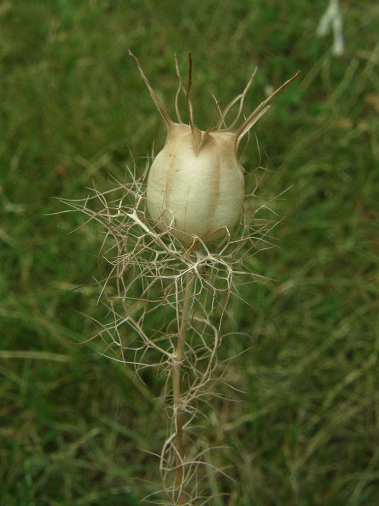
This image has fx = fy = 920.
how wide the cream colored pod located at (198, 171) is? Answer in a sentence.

The cream colored pod located at (198, 171) measures 0.8 inches across.

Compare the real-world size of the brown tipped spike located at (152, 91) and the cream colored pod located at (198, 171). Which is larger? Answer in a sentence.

Comparing the brown tipped spike located at (152, 91) with the cream colored pod located at (198, 171) by longest dimension, the larger is the cream colored pod.

